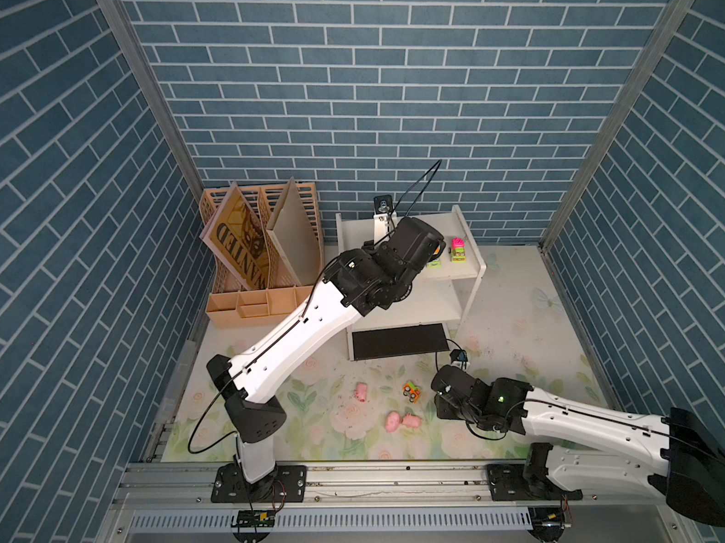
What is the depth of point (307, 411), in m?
0.86
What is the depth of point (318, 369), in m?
0.93
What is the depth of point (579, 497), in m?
0.73
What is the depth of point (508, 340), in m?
0.99
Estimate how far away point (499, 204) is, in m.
1.14
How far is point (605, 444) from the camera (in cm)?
48.0
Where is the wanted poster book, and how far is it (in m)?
(235, 231), 0.945 m
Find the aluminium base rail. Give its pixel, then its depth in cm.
(140, 487), 76.1 cm
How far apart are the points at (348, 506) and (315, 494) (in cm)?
7.7
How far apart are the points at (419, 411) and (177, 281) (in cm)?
76.6
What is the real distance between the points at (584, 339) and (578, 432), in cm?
65.7
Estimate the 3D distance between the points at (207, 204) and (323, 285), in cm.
73.3
